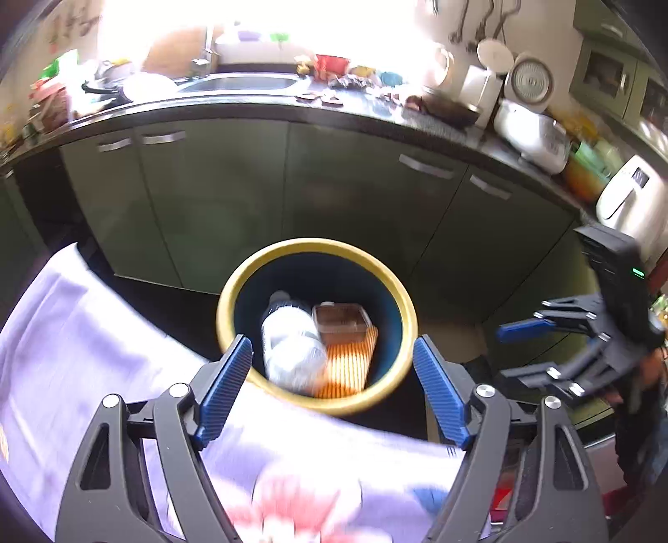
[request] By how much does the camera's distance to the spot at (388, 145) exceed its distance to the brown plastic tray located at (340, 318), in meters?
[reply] About 0.136 metres
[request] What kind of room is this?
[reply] A kitchen
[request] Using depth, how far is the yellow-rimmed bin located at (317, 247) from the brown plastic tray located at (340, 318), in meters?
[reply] About 0.103 metres
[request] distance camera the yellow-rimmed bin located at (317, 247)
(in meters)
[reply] About 0.360 metres
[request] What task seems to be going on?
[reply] Putting trash into a bin
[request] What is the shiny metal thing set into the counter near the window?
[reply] It is a kitchen sink.
